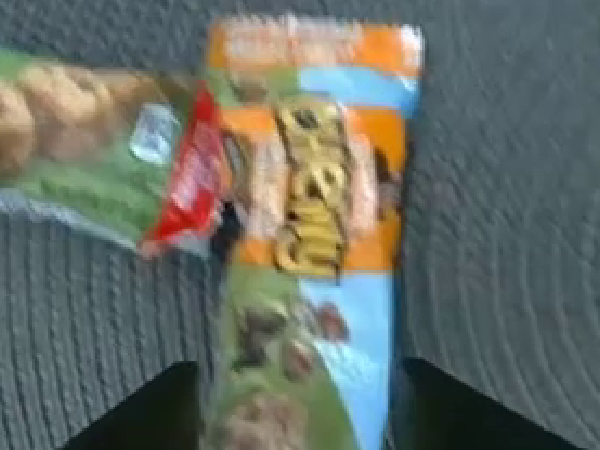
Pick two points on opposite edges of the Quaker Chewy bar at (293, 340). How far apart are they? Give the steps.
Actual size ≈ 3.3 cm
Opposite edges: (219, 335), (391, 348)
Size in pixels = sqrt((391 - 219)^2 + (348 - 335)^2) = 172 px
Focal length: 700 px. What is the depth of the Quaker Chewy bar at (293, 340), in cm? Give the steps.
Distance from the camera = focal length * actual size / size in pixels = 700 * 3.3 / 172 = 13.4 cm
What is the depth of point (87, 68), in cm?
15.8
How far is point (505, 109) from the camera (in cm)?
13.6
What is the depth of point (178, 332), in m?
0.157
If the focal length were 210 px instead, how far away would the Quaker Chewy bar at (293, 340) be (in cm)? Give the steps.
Distance from the camera = focal length * actual size / size in pixels = 210 * 3.3 / 172 = 4.0 cm
